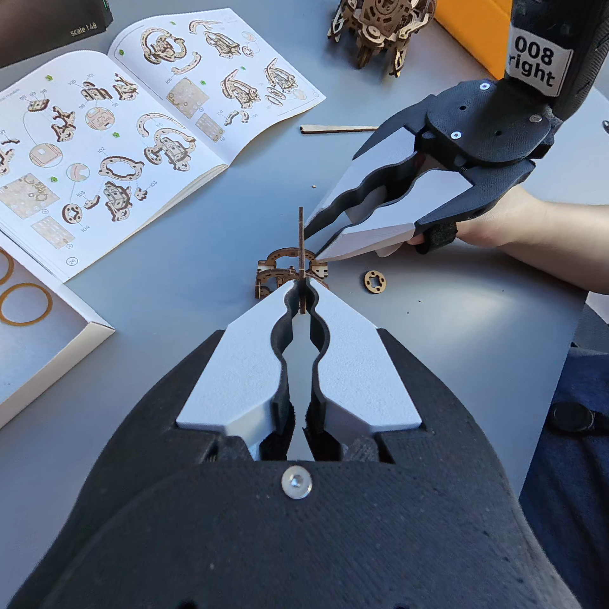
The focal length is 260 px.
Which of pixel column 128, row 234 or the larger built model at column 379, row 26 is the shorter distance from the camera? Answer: pixel column 128, row 234
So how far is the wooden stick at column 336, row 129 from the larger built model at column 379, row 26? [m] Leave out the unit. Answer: 0.13
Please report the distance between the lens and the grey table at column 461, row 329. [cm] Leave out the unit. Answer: 25
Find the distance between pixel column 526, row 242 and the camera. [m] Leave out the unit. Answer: 0.23
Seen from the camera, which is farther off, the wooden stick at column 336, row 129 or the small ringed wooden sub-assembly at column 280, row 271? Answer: wooden stick
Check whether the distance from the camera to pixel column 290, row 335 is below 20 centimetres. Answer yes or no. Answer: Yes.
